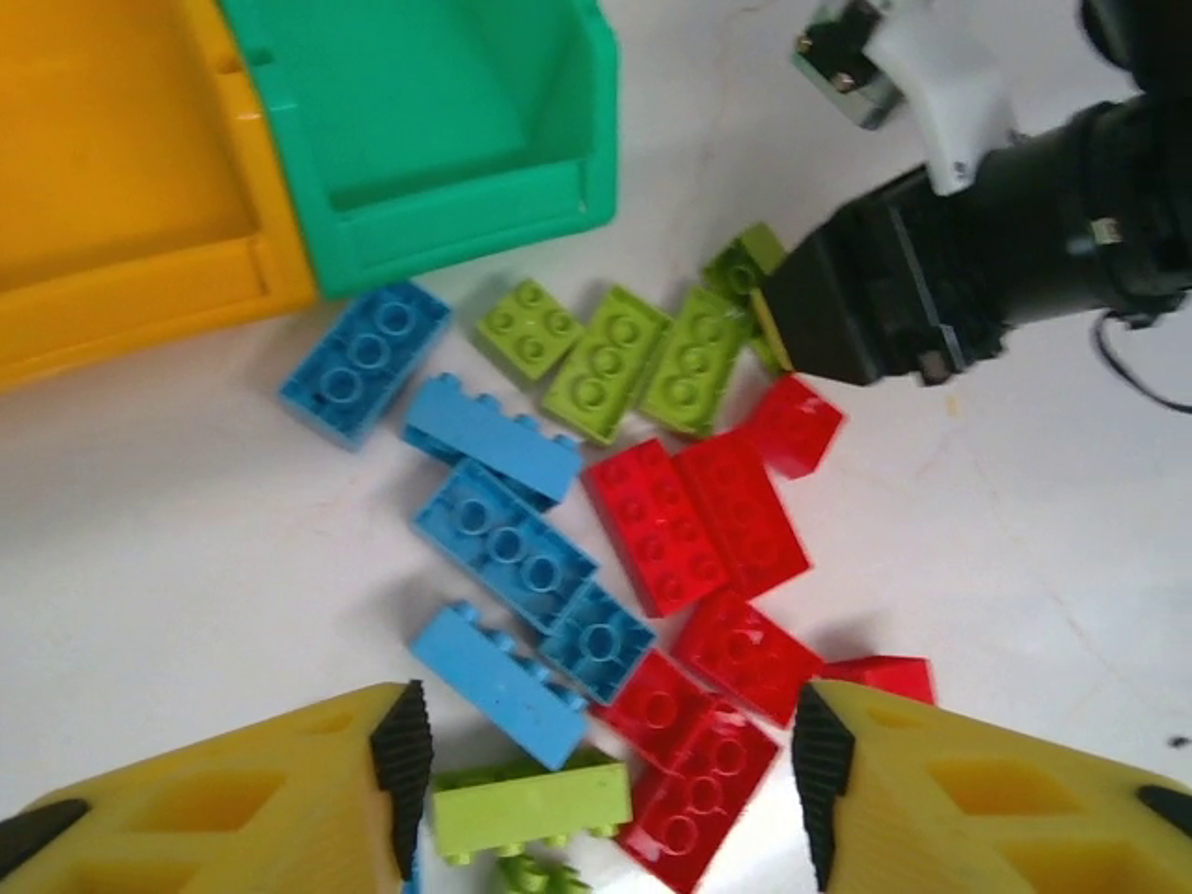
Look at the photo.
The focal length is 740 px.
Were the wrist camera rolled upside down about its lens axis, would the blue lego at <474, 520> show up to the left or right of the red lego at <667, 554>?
right
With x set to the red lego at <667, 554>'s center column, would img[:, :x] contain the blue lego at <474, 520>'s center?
yes
